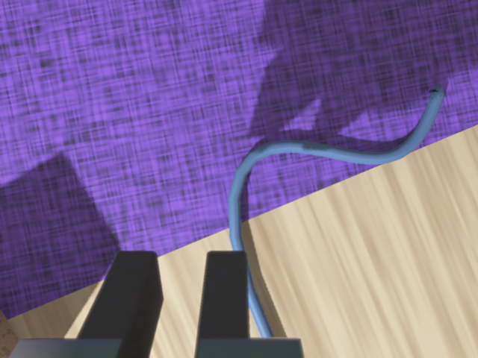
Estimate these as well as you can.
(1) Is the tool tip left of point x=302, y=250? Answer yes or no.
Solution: yes
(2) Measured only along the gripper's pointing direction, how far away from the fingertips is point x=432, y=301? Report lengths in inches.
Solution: 1.4 in
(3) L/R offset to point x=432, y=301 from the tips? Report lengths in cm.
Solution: right 11.3 cm
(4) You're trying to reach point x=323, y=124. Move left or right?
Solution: right
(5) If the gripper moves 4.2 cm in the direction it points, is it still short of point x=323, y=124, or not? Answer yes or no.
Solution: yes
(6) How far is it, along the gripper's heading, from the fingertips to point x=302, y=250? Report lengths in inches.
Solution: 1.8 in
